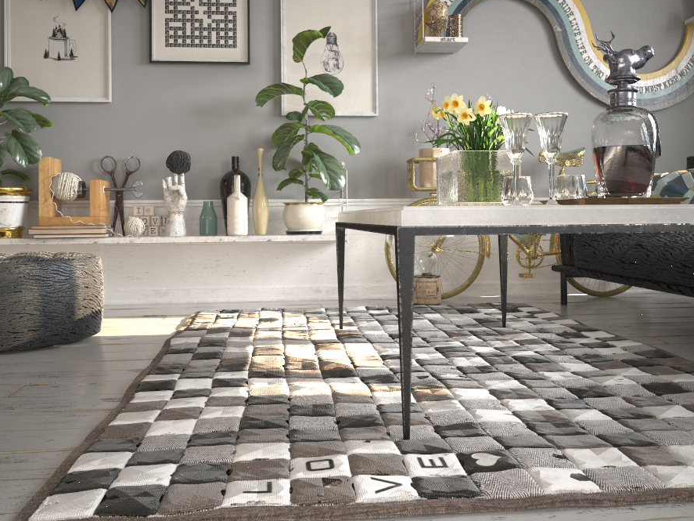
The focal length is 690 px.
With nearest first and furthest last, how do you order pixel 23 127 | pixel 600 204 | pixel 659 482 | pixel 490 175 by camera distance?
pixel 659 482, pixel 600 204, pixel 490 175, pixel 23 127

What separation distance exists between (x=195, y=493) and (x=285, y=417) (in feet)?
1.52

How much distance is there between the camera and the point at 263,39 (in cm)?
403

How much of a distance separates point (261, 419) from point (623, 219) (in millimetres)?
918

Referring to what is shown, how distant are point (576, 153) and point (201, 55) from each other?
2.25m

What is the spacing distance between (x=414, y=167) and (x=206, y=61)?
136 cm

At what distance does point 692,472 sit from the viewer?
1.28 meters

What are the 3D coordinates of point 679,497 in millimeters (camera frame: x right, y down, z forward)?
(562, 399, 1199)

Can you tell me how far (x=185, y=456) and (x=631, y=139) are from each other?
1190 mm

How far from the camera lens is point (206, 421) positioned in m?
1.60

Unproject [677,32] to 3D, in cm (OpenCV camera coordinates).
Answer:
(210, -144, 429)

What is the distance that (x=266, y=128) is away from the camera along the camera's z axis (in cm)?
407

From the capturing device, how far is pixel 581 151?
3969 millimetres

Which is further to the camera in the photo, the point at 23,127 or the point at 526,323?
the point at 23,127

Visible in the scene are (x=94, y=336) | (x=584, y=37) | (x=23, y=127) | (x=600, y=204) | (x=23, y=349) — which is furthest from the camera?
(x=584, y=37)

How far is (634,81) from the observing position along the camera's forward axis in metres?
1.63

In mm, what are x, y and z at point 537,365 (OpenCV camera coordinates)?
(596, 327, 2196)

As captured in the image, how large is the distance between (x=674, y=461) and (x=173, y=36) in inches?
138

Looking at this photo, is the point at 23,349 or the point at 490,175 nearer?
the point at 490,175

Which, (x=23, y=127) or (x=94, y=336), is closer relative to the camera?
(x=94, y=336)

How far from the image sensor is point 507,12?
417 cm

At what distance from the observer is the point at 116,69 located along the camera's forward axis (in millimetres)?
3954

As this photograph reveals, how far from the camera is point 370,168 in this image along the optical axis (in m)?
4.14
